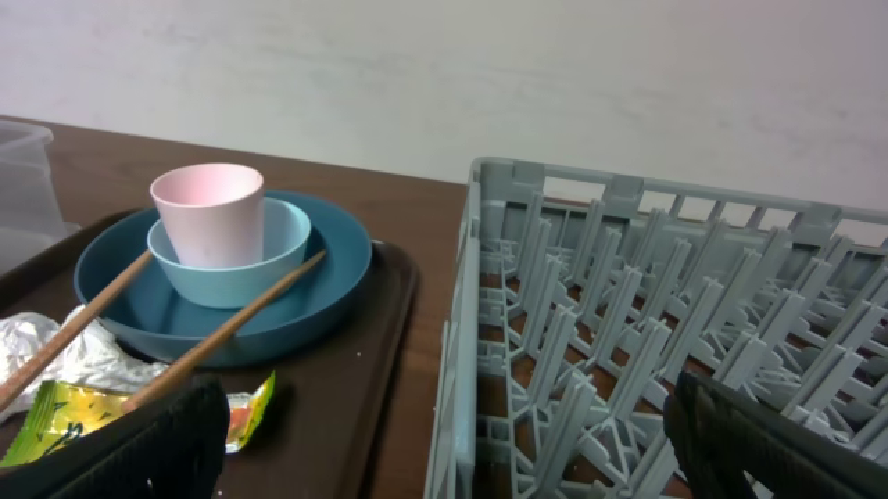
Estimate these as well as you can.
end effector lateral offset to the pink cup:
Left 177 mm
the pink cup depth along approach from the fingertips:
262 mm
